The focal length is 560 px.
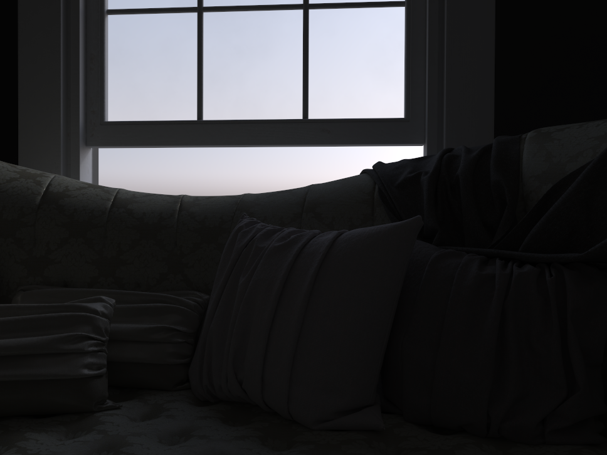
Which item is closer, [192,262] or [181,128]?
[192,262]

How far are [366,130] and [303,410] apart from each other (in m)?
1.33

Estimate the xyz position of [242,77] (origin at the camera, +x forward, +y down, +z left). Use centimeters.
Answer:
(224, -60, 24)

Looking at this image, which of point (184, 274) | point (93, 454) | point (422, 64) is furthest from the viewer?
point (422, 64)

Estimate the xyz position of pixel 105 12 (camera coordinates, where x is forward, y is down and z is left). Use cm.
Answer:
(227, -88, 81)

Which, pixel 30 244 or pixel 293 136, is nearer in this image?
pixel 30 244

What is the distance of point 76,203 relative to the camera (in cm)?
167

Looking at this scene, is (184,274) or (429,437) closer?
(429,437)

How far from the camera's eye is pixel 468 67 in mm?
2063

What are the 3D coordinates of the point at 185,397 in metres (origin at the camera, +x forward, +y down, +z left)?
(1.32, 0.40, 0.28)

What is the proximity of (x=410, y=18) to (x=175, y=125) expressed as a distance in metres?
1.01

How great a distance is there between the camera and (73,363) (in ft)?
3.87

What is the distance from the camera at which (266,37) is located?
88.0 inches

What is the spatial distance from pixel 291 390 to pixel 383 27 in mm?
1588

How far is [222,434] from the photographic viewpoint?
1.06 m

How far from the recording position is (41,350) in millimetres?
1162

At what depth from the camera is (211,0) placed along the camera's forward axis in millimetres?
2253

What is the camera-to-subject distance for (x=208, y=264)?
1569 millimetres

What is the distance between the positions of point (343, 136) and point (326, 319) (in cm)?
118

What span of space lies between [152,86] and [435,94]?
1131mm

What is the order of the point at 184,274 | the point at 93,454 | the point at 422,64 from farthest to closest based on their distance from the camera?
1. the point at 422,64
2. the point at 184,274
3. the point at 93,454

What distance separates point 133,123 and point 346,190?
1073 millimetres

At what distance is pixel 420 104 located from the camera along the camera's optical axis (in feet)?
7.08
